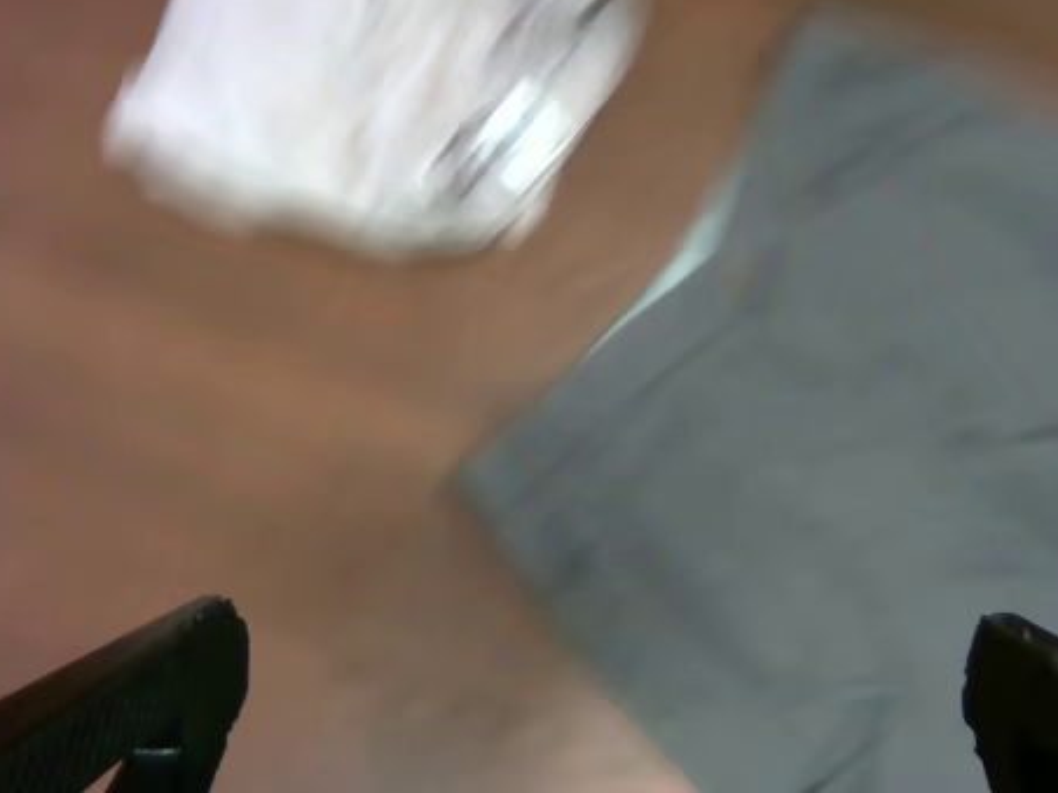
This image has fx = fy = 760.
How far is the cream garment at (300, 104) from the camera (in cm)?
46.5
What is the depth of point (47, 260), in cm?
49.4
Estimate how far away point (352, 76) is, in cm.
47.0
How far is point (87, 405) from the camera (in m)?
0.477
